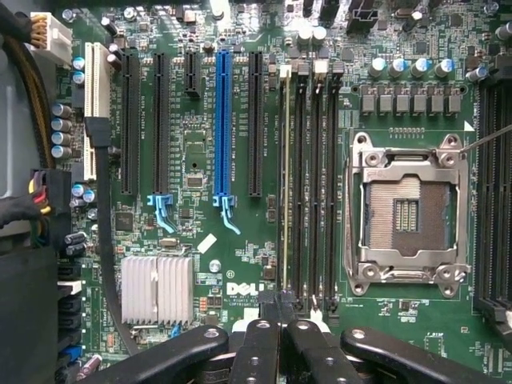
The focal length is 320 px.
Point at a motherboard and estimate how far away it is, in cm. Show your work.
Position in the image: (347, 95)
Opposite edges: (73, 190), (480, 190)
Size in the image = 480 - 73 = 407 px
True size ≈ 26.0 cm
Depth = focal length · true size / size in the image = 320 · 26.0 / 407 = 20.4 cm
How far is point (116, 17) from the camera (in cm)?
20.8
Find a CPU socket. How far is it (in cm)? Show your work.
Position in the image: (406, 195)
Opposite edges: (406, 282), (408, 149)
Size in the image = √((408 - 406)² + (282 - 149)²) = 133 px
True size ≈ 8.3 cm
Depth = focal length · true size / size in the image = 320 · 8.3 / 133 = 20.0 cm
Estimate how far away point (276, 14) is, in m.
0.20
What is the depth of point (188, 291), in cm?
19.7
